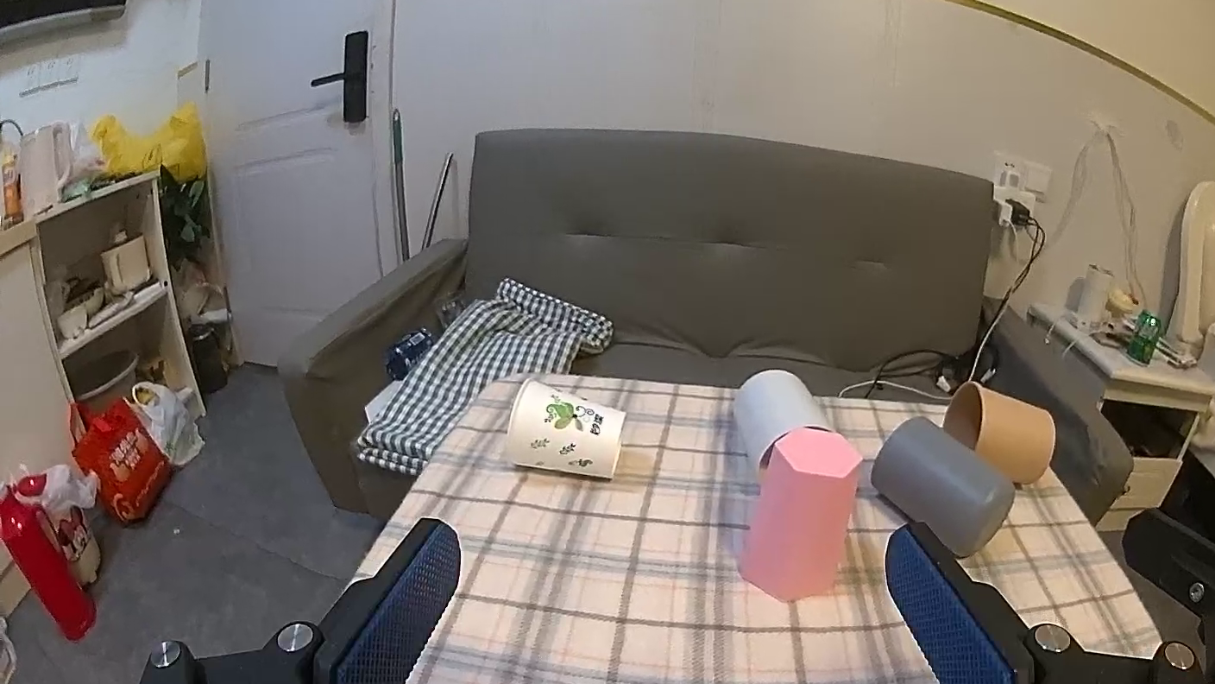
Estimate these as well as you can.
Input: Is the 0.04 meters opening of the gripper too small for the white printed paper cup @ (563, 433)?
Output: yes
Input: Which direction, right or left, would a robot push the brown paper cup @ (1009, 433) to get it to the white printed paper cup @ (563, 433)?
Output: left
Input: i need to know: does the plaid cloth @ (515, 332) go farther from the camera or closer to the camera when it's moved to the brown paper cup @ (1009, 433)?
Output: closer
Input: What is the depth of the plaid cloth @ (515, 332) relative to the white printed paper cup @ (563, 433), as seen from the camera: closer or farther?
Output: farther
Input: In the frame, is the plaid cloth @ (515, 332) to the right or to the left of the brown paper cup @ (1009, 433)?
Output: left
